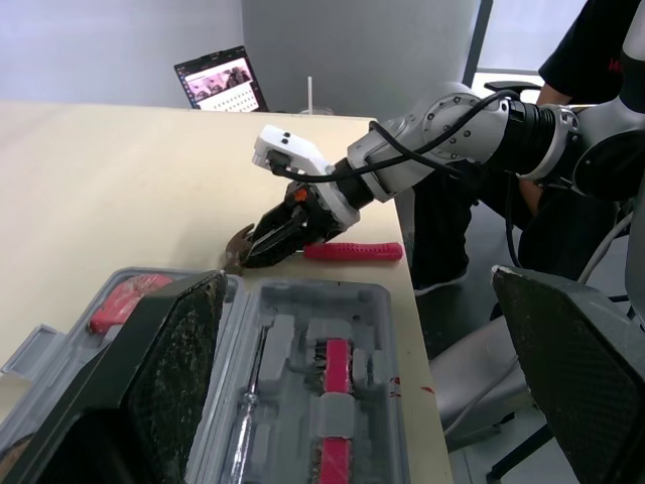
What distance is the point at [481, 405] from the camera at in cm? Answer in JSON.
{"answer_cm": 42.1}

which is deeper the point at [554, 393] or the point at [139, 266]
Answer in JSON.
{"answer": "point at [139, 266]"}

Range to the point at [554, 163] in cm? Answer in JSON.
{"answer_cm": 31.0}

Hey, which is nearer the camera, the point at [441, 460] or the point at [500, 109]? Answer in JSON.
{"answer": "point at [441, 460]"}

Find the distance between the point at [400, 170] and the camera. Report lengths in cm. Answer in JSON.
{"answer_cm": 32.7}

